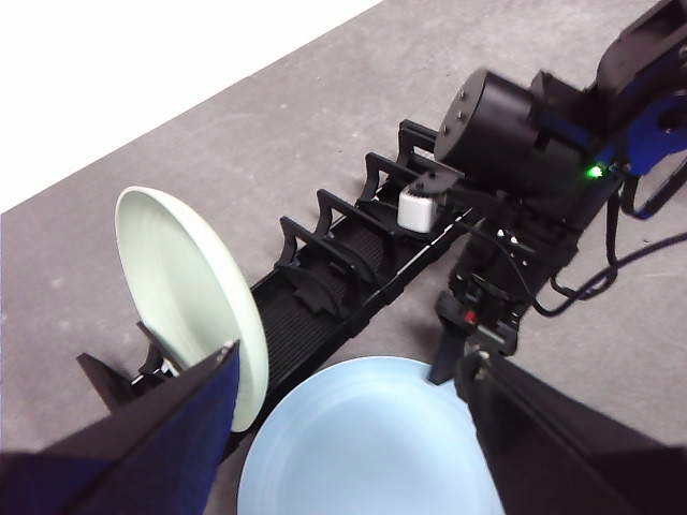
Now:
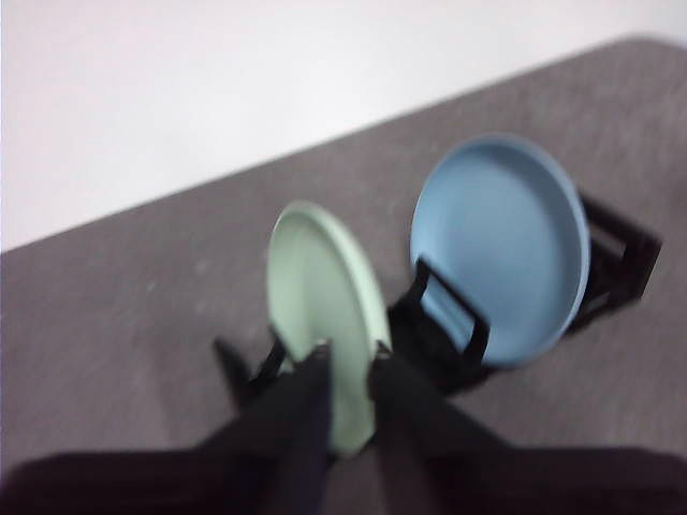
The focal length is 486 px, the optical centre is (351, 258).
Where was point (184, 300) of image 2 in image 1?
[44, 324]
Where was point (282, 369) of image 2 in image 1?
[165, 366]
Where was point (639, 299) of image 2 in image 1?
hidden
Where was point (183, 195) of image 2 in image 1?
[18, 211]
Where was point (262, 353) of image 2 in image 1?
[141, 356]
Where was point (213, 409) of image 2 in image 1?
hidden
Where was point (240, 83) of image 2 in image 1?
[50, 73]
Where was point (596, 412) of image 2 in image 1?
hidden
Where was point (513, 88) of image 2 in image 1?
[348, 33]
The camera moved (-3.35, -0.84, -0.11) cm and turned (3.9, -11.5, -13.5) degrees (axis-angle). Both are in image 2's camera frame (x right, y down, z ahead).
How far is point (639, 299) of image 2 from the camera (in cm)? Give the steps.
In image 1: hidden, so can't triangulate
Estimated depth ≈ 49.8 cm
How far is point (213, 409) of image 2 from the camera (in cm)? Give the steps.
In image 1: hidden, so can't triangulate
Estimated depth ≈ 47.4 cm
